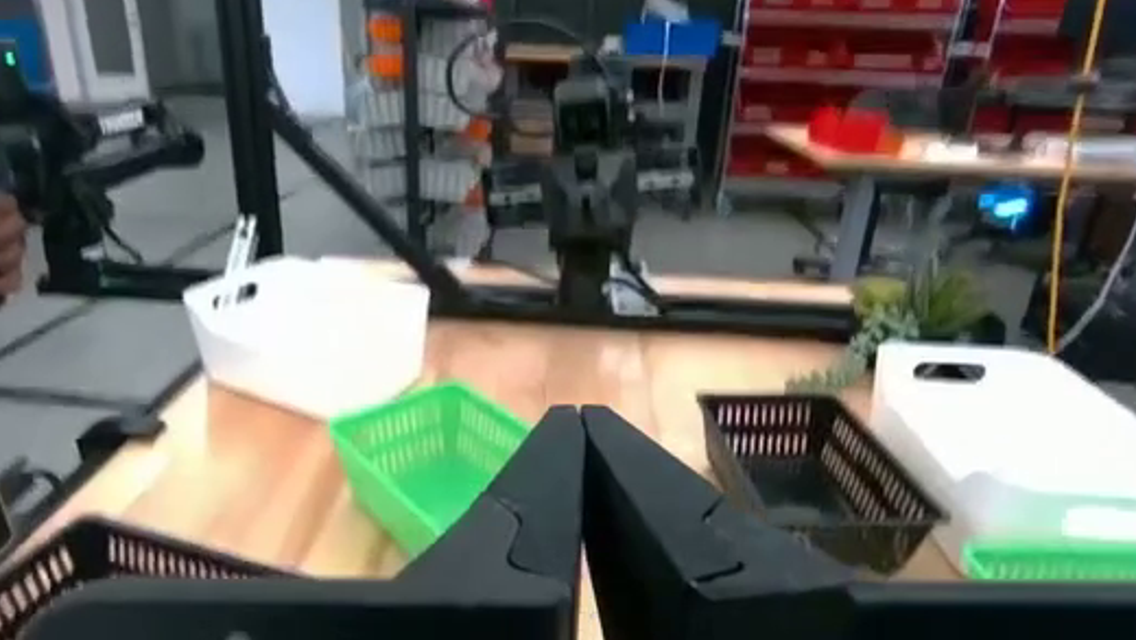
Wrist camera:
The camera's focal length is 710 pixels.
Measured point to point, the white basket at (313,348) and the black basket at (807,472) are 15.0 in apart.
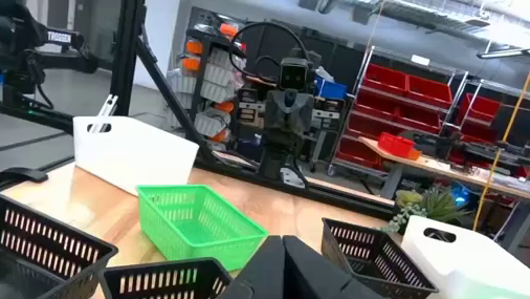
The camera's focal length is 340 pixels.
Measured point to point, the black basket at (5,267) and the white basket at (135,155) are 9.3 in apart.
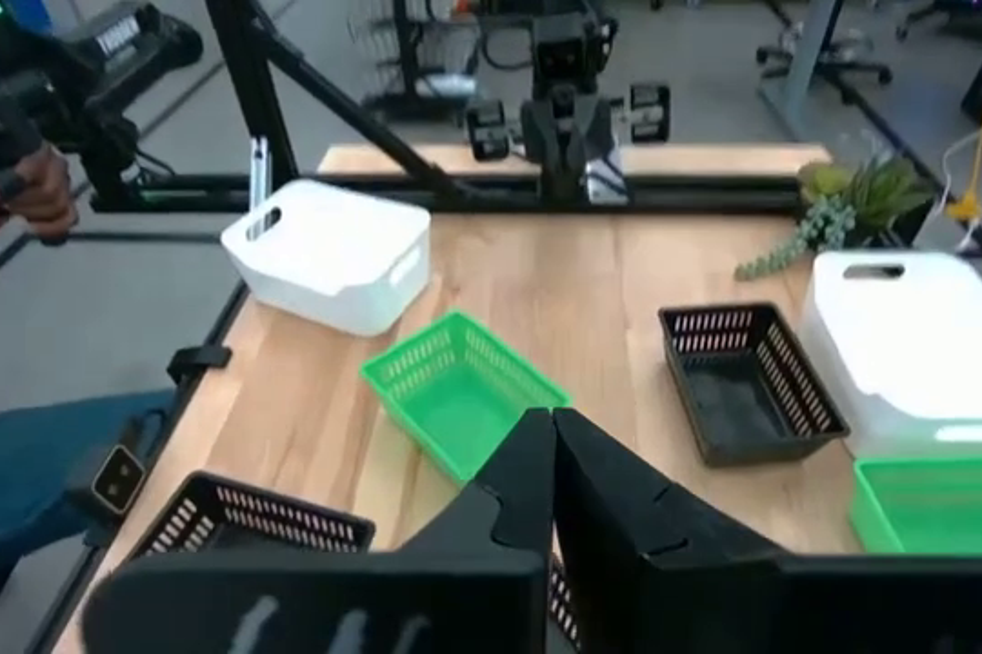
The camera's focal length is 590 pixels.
Measured point to point, the white basket at (326,246) and the black basket at (766,418) are 18.8 in apart.
